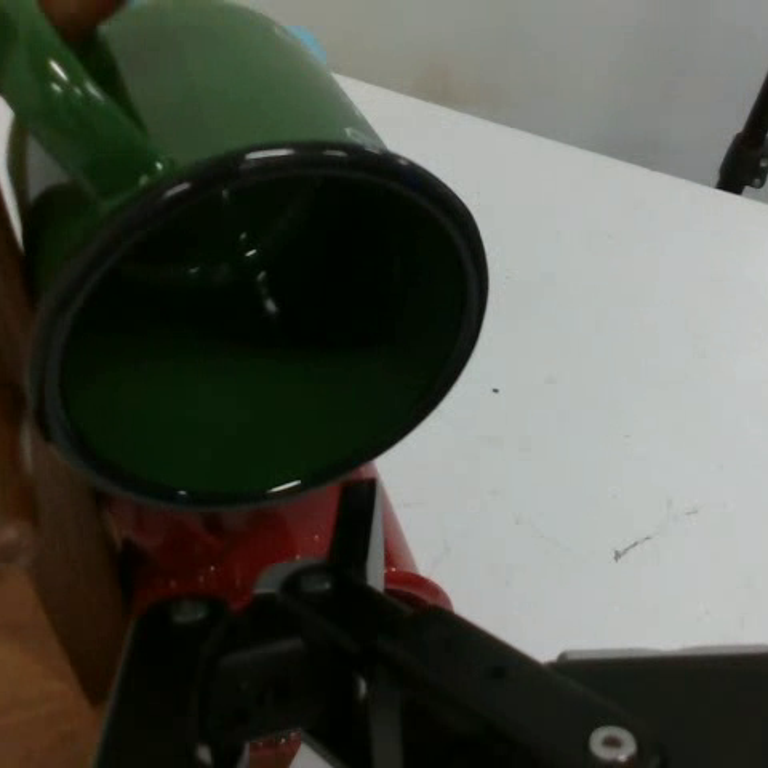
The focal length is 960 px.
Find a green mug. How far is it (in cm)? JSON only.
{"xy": [260, 284], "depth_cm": 24.6}
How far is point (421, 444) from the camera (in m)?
0.447
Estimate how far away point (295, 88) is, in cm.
18.1
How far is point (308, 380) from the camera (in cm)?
22.8
